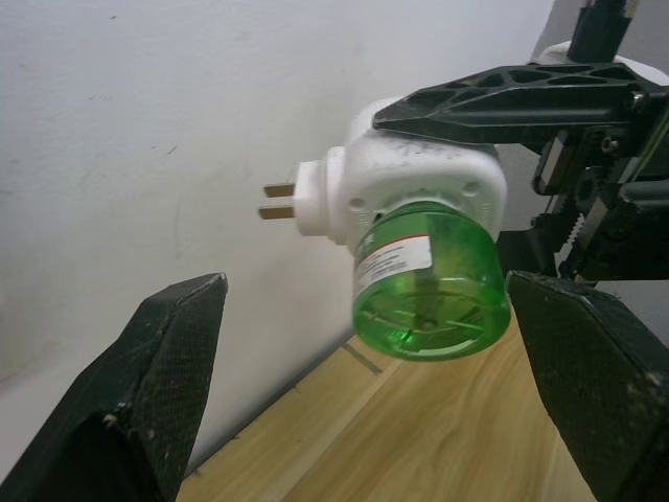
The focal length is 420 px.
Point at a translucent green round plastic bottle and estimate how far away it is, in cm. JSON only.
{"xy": [431, 302], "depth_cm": 10.4}
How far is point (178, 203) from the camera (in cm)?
18.0
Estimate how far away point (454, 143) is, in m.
0.116
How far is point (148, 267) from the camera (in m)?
0.182
